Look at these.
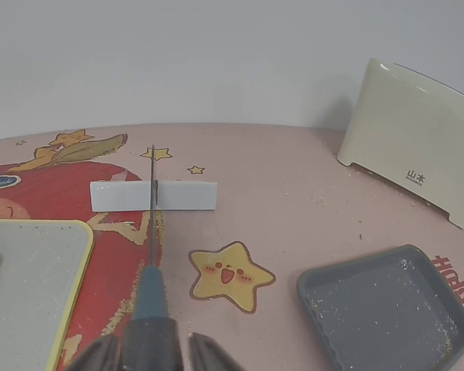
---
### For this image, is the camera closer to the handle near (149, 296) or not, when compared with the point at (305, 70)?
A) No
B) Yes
B)

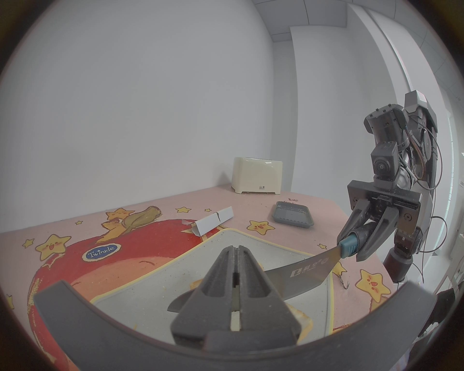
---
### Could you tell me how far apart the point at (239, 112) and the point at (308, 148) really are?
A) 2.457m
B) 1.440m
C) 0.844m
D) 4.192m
C)

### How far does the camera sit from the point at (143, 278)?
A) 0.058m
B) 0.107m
B)

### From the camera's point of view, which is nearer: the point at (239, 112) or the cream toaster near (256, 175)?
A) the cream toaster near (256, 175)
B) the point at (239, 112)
A)

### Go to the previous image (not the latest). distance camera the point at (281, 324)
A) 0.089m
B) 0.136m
B)

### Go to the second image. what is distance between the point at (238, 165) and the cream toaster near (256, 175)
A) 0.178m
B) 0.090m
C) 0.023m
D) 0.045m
B)

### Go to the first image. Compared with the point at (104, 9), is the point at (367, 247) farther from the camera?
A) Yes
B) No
B)

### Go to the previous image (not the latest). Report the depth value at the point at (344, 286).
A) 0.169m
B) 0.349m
A)

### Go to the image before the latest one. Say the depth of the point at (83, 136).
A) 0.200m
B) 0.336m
B)

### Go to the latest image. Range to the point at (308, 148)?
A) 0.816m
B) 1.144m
B)

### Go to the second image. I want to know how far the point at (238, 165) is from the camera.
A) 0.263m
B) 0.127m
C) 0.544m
C)

